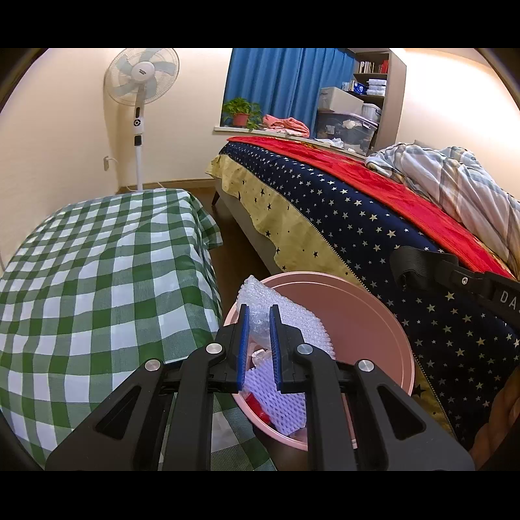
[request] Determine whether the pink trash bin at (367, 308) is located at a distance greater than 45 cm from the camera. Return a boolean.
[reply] false
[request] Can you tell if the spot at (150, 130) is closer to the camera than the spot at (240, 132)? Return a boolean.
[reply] true
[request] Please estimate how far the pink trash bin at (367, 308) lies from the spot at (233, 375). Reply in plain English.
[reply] Straight-line distance, the pink trash bin at (367, 308) to the spot at (233, 375): 27.7 cm.
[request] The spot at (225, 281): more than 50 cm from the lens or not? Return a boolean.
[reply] true
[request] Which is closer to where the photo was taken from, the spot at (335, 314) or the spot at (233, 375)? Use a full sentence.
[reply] Of the spot at (335, 314) and the spot at (233, 375), the one in front from the camera's view is the spot at (233, 375).
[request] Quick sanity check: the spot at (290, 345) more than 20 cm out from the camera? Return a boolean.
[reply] false
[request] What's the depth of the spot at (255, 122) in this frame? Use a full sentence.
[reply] From the viewpoint of this photo, the spot at (255, 122) is 150.0 cm away.
